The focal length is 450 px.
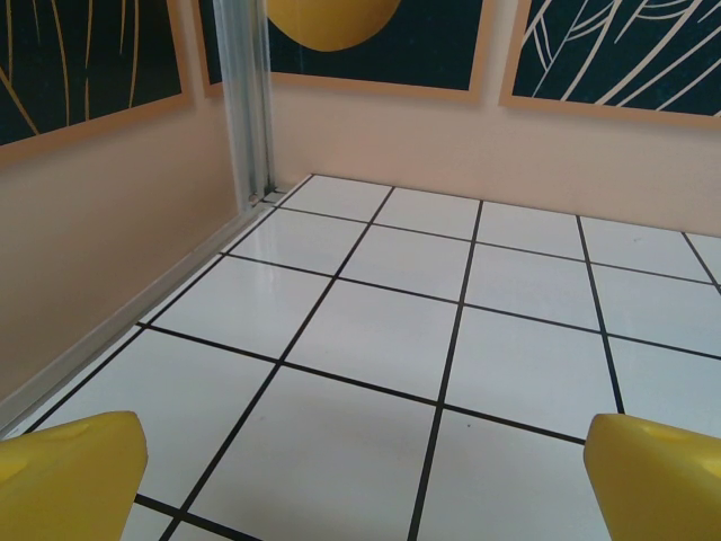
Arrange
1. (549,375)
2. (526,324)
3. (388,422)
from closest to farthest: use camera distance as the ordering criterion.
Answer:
(388,422)
(549,375)
(526,324)

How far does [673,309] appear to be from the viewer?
33.5 centimetres

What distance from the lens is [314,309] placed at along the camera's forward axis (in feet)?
1.057

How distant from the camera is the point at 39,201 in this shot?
0.974ft

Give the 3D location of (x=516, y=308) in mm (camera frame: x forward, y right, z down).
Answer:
(330, 117, 26)

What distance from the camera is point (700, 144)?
15.93 inches

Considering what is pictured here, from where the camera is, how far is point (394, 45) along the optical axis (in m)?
0.441

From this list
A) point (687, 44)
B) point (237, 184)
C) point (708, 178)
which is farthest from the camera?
point (237, 184)

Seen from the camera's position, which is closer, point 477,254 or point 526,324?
point 526,324

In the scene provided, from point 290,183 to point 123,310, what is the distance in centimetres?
27.5

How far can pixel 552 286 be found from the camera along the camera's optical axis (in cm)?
35.6

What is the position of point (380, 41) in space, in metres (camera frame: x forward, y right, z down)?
(0.443, 0.022, -0.232)

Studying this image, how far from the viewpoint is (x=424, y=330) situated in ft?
1.001

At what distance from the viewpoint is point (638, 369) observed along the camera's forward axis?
281 mm

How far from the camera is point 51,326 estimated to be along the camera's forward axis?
314mm

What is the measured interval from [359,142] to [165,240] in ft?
0.768

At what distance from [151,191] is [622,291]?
1.332 ft

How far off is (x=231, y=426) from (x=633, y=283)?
328mm

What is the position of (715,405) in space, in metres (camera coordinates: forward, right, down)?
(0.258, 0.209, 0.077)

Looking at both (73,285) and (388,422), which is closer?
(388,422)

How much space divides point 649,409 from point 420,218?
0.851 ft

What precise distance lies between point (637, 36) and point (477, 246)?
224 millimetres

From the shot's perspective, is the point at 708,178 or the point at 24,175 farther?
the point at 708,178
